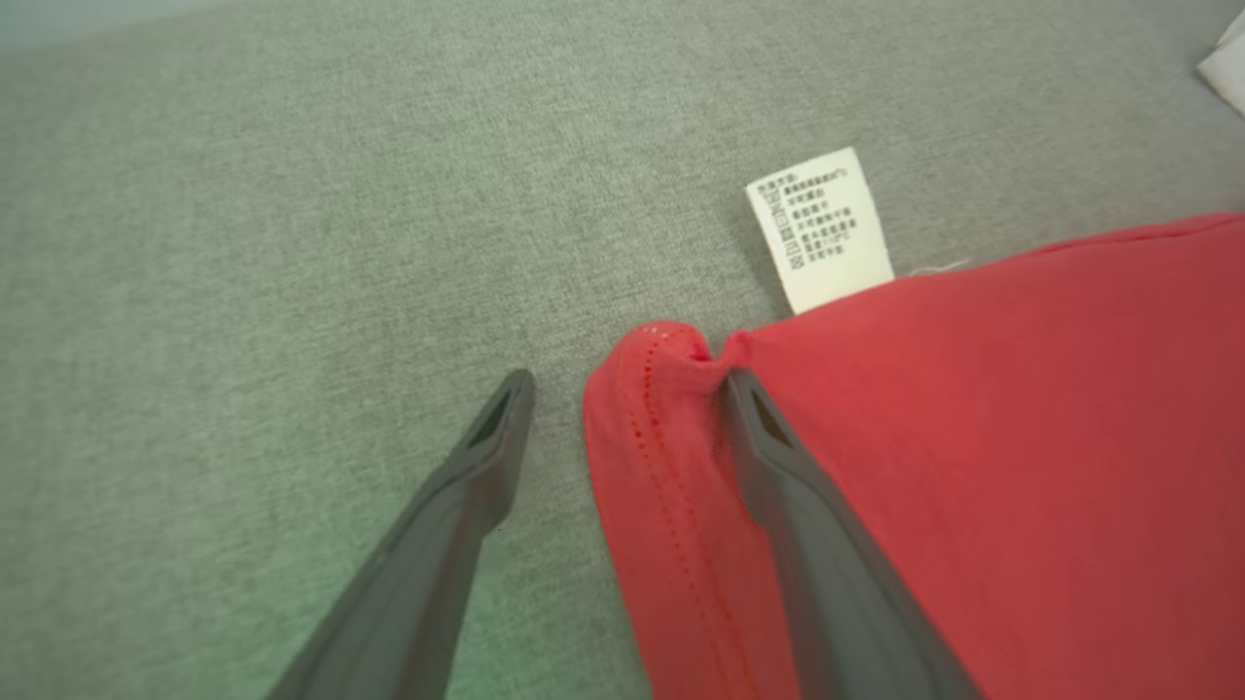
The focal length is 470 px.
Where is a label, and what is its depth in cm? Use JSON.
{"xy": [822, 229], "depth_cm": 10.6}
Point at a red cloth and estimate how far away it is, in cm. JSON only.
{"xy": [972, 437], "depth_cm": 9.9}
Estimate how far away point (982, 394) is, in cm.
10.2
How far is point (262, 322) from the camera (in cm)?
9.7
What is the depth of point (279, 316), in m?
0.098
